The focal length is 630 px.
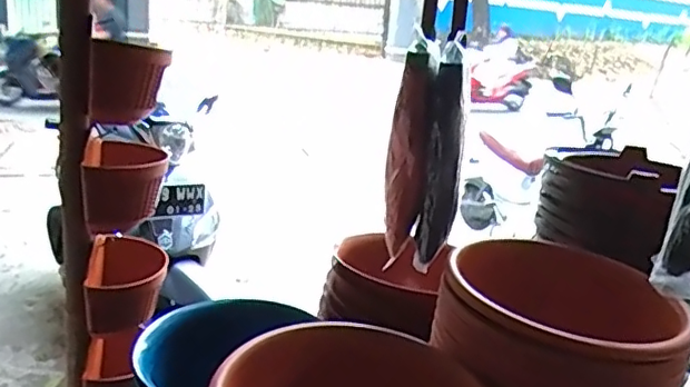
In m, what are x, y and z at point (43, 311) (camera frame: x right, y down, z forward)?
(-1.235, 0.486, 2.581)

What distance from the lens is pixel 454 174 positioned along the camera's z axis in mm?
836

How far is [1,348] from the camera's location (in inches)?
94.04

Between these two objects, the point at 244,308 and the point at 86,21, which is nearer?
the point at 86,21

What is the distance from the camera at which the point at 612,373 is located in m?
0.695

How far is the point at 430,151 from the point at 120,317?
59.1 cm

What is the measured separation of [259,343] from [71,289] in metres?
0.469

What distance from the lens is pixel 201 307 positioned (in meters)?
0.997

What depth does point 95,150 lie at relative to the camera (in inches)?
39.52

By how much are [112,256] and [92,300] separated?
107 mm

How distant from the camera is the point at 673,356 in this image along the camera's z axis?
68.1 cm

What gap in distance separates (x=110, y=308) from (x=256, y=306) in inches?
9.18

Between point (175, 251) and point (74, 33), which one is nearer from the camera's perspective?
point (74, 33)

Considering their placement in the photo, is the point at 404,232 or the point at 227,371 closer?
the point at 227,371

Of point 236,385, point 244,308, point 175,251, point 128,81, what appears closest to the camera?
point 236,385

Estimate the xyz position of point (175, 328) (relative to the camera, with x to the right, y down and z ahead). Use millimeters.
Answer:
(-259, 206, 960)

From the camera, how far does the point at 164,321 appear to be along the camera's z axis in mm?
956

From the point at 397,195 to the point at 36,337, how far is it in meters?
2.123

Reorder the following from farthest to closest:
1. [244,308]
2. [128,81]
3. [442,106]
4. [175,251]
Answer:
[175,251] → [244,308] → [128,81] → [442,106]

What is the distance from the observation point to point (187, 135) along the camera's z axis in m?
2.083

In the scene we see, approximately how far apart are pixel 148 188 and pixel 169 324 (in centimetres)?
21.3

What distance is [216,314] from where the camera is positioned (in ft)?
3.288

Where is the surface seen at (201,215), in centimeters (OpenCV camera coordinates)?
(-44.8, 6.8, 197.0)
